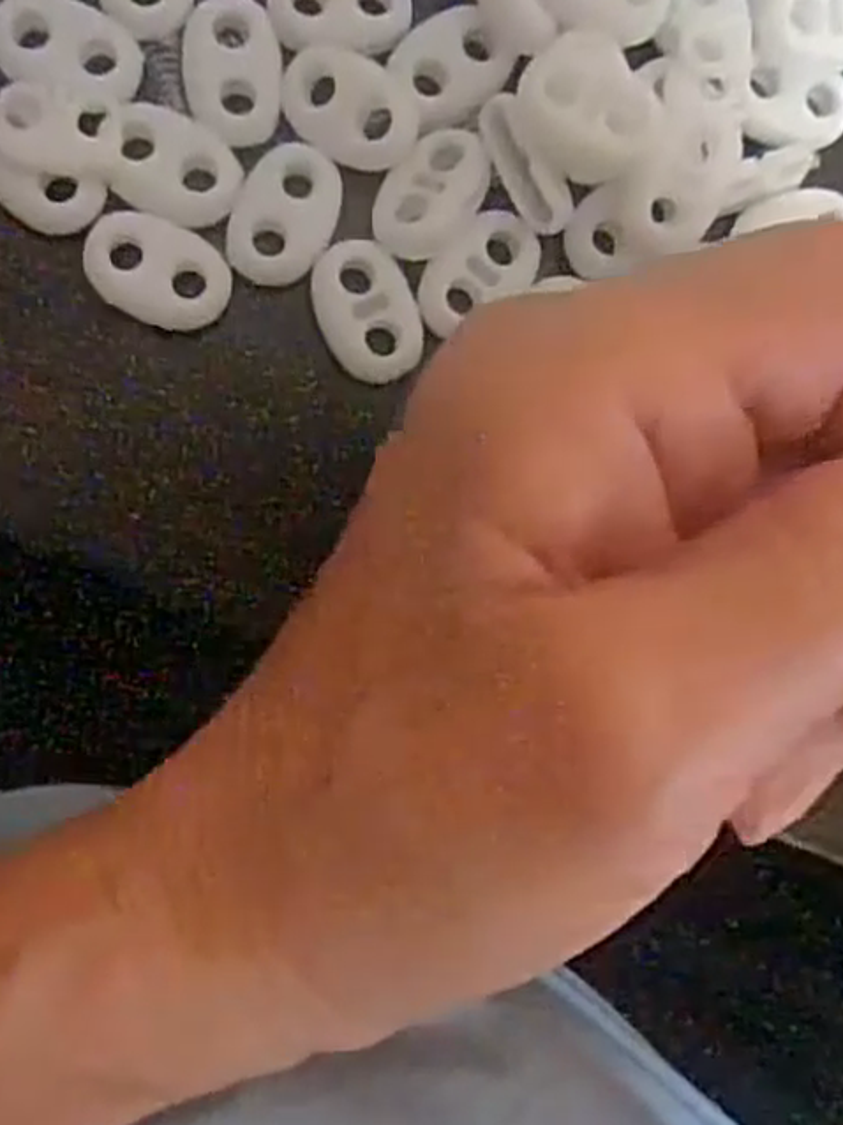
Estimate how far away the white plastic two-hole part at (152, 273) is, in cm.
17.5
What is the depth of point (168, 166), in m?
0.172
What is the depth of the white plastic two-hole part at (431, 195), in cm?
17.9
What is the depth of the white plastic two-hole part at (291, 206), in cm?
17.8
